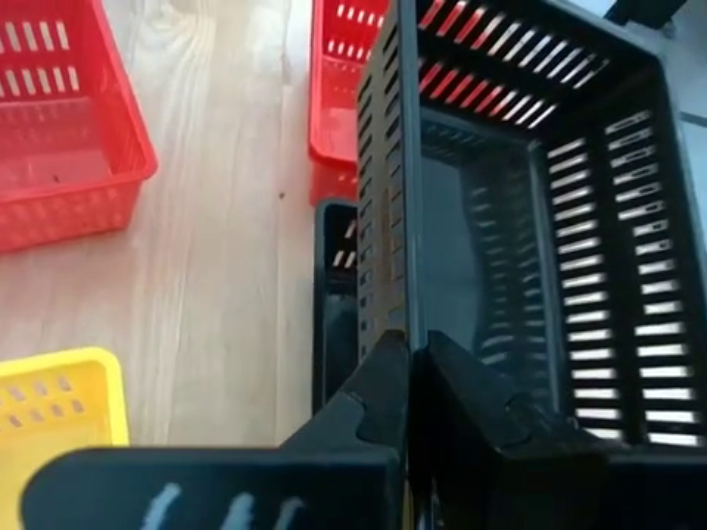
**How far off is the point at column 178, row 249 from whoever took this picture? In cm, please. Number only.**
24.4

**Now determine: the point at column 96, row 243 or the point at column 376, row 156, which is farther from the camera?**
point at column 96, row 243

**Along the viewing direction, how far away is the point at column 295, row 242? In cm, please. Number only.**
26.6

